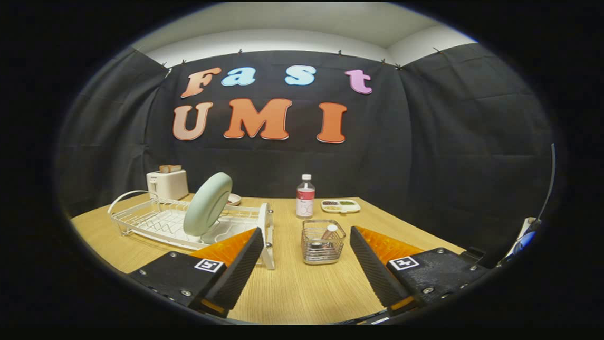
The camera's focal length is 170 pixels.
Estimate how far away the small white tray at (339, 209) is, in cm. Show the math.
Actual size ~ 16.5 cm
Edges: (320, 206), (359, 206)
Size in the image = 359 - 320 = 39 px
Depth = focal length * actual size / size in the image = 170 * 16.5 / 39 = 71.9 cm
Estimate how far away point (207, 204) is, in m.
0.275
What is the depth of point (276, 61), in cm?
84.2
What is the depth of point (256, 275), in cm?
24.6
